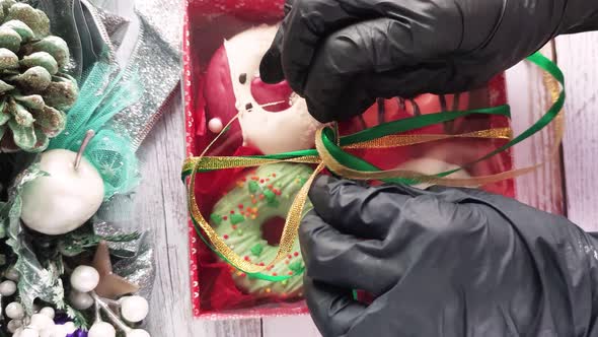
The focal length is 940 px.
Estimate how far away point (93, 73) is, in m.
0.56
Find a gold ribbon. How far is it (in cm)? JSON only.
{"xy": [348, 175], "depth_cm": 56.6}
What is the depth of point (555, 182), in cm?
63.9
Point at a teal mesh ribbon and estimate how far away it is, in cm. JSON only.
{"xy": [95, 118], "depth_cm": 57.1}
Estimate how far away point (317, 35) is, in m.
0.52
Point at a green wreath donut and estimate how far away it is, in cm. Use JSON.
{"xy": [251, 219], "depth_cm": 59.4}
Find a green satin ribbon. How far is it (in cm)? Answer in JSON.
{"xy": [400, 129], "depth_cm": 57.5}
